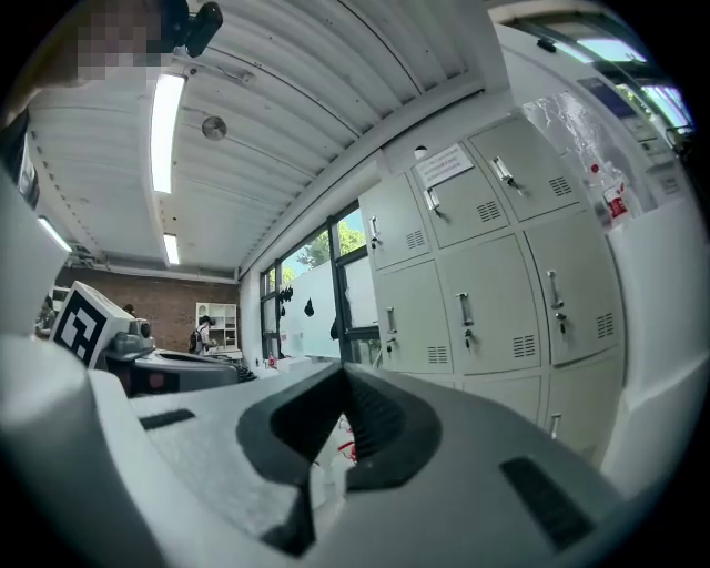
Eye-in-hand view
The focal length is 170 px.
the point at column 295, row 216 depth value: 2.2m
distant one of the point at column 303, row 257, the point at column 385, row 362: the point at column 303, row 257
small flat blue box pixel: small flat blue box not visible
